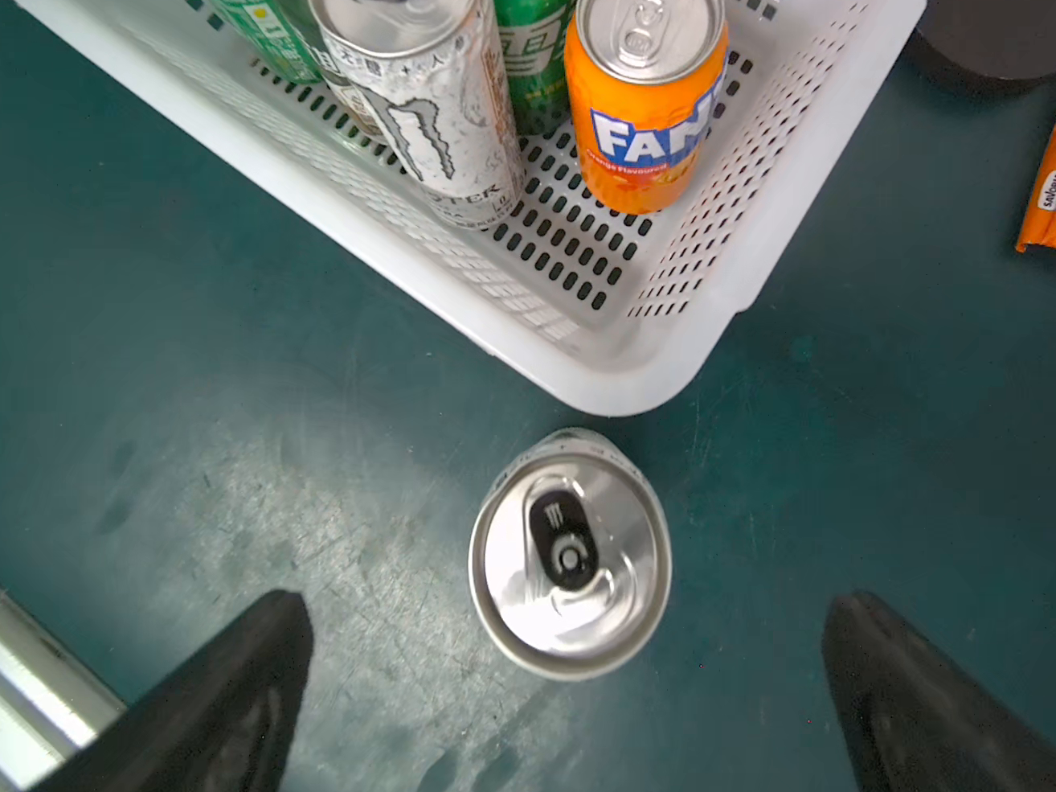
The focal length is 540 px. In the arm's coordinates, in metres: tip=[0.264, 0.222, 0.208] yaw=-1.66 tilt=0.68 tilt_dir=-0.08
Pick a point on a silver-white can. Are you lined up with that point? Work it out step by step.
Silver-white can: pixel (570, 535)
Going straight down, the gripper lands at: (560, 566)
Offset right in the picture ≈ 0.002 m
Offset up in the picture ≈ 0.008 m
Picture right, in the arm's axes = (cos(yaw), sin(yaw)) = (cos(-1.66), sin(-1.66)) = (-0.089, -0.996)
Picture up, in the arm's axes = (-sin(yaw), cos(yaw)) = (0.996, -0.089)
Move = offset right × picture right + offset up × picture up = 0.002 × (-0.089, -0.996) + 0.008 × (0.996, -0.089) = (0.008, -0.003) m
Goal = tip + move = (0.264, 0.222) + (0.008, -0.003) = (0.272, 0.219) m
Length of the move = √(0.008² + (-0.003)²) = 0.009 m
Lined up (within 0.02 m)? 0.009 < 0.02, so yes
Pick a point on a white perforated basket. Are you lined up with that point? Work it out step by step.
White perforated basket: pixel (598, 297)
Going straight down, the gripper lands at: (560, 566)
Offset right in the picture ≈ 0.020 m
Offset up in the picture ≈ 0.108 m
Picture right, in the arm's axes = (cos(yaw), sin(yaw)) = (cos(-1.66), sin(-1.66)) = (-0.089, -0.996)
Picture up, in the arm's axes = (-sin(yaw), cos(yaw)) = (0.996, -0.089)
Move = offset right × picture right + offset up × picture up = 0.020 × (-0.089, -0.996) + 0.108 × (0.996, -0.089) = (0.106, -0.030) m
Goal = tip + move = (0.264, 0.222) + (0.106, -0.030) = (0.370, 0.192) m
Length of the move = √(0.106² + (-0.030)²) = 0.110 m
Lined up (within 0.02 m)? 0.110 ≥ 0.02, so no
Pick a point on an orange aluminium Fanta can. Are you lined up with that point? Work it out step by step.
Orange aluminium Fanta can: pixel (646, 49)
Going straight down, the gripper lands at: (560, 566)
Offset right in the picture ≈ 0.031 m
Offset up in the picture ≈ 0.163 m
Picture right, in the arm's axes = (cos(yaw), sin(yaw)) = (cos(-1.66), sin(-1.66)) = (-0.089, -0.996)
Picture up, in the arm's axes = (-sin(yaw), cos(yaw)) = (0.996, -0.089)
Move = offset right × picture right + offset up × picture up = 0.031 × (-0.089, -0.996) + 0.163 × (0.996, -0.089) = (0.160, -0.045) m
Goal = tip + move = (0.264, 0.222) + (0.160, -0.045) = (0.424, 0.177) m
Length of the move = √(0.160² + (-0.045)²) = 0.166 m
Lined up (within 0.02 m)? 0.166 ≥ 0.02, so no
